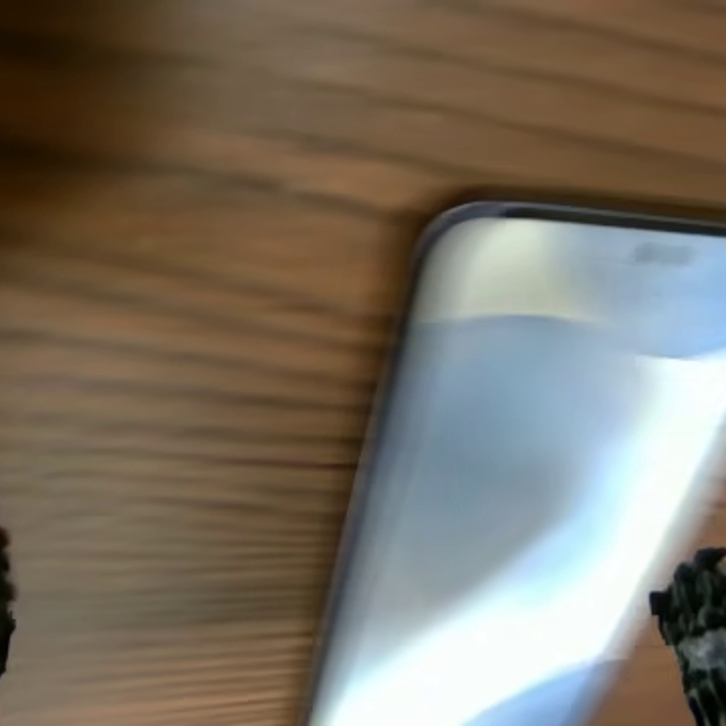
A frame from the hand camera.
Is the phone at a distance of less than 5.5 in from the tips of the gripper fingers? yes
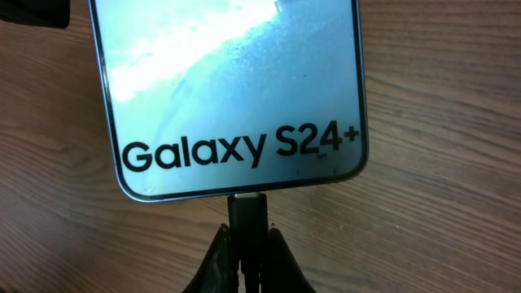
Is the phone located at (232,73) at a distance of less than 4 in from the tips of the gripper fingers? yes
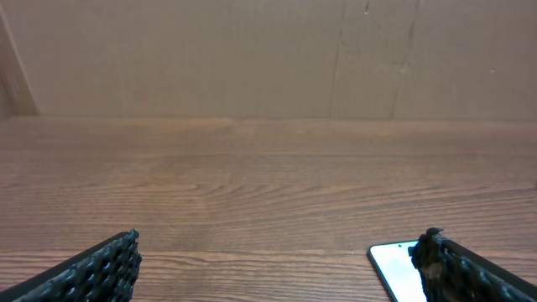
Is the phone located at (388,256) at a distance of less than 20 in from the tips of the gripper fingers? yes
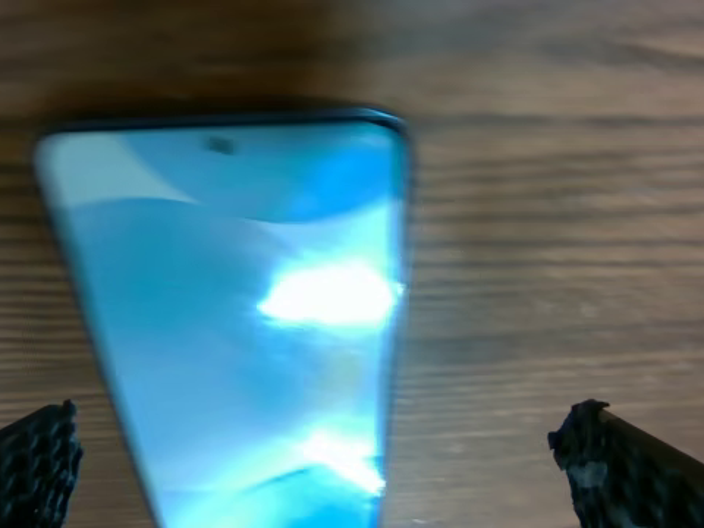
Is the phone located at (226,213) at a distance of less than 4 in from the tips of the gripper fingers? yes
